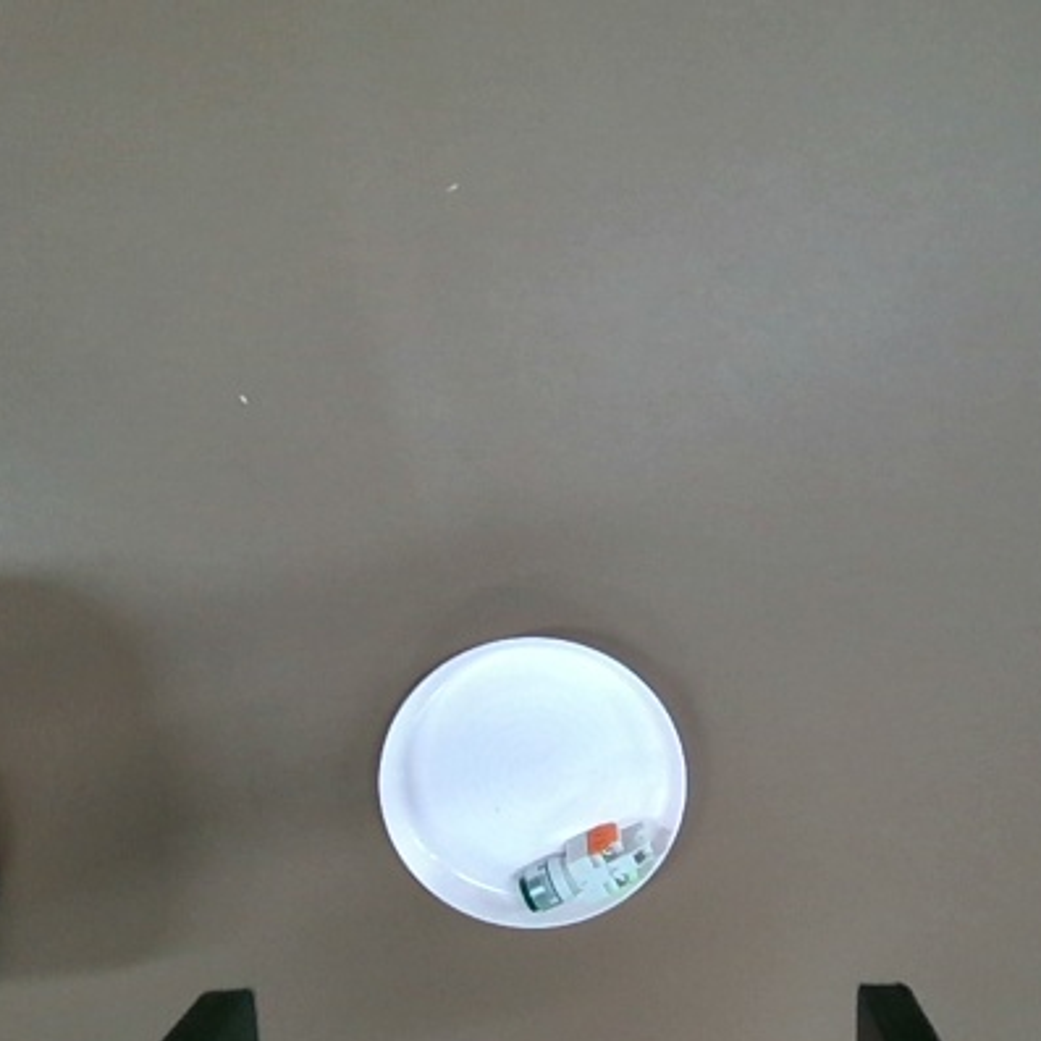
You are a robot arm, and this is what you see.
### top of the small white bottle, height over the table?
Approx. 3.3 centimetres

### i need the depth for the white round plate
Approx. 62.0 centimetres

